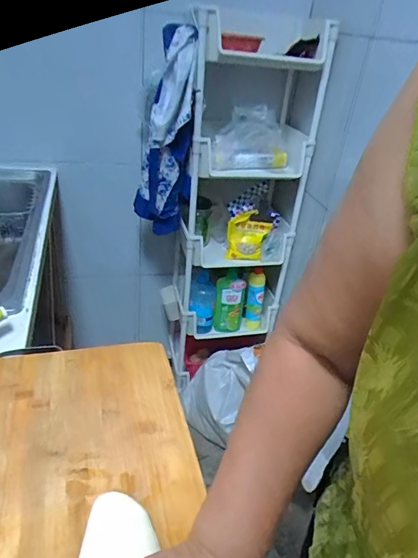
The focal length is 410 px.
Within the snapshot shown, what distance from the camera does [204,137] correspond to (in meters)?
1.043

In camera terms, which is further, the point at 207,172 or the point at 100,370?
the point at 207,172

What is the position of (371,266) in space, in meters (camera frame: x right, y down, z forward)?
(0.105, -0.008, 0.264)

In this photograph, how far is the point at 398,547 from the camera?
21.4 centimetres

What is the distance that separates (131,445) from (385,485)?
28.7cm

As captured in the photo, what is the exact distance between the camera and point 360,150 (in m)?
1.030

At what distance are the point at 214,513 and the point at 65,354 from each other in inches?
11.93

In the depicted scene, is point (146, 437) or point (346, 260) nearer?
point (346, 260)

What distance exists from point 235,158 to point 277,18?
351mm

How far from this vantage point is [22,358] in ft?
1.741

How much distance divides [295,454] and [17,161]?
3.590ft

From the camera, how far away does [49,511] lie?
1.238ft

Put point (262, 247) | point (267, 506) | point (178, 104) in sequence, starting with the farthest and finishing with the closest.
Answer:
1. point (262, 247)
2. point (178, 104)
3. point (267, 506)

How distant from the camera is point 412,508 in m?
0.203

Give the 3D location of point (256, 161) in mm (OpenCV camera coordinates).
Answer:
(138, -340, 1181)

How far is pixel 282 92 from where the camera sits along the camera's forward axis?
1132 mm

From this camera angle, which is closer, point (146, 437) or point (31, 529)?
point (31, 529)

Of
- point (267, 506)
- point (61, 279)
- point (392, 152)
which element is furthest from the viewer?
point (61, 279)

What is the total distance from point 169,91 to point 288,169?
1.333 feet

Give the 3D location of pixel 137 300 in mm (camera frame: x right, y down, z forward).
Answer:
(-270, 80, 1537)

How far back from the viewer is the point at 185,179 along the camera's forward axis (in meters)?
1.085

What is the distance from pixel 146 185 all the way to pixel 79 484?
0.823 metres

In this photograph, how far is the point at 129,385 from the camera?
1.679 ft
